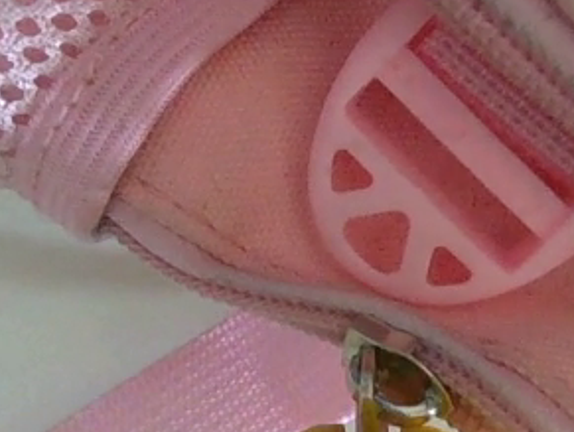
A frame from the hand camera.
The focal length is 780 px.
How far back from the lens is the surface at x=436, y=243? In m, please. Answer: 0.080 metres
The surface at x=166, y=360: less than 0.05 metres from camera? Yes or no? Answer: no
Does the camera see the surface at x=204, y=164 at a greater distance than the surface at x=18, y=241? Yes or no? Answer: no
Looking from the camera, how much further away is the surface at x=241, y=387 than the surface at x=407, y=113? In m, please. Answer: 0.055 metres
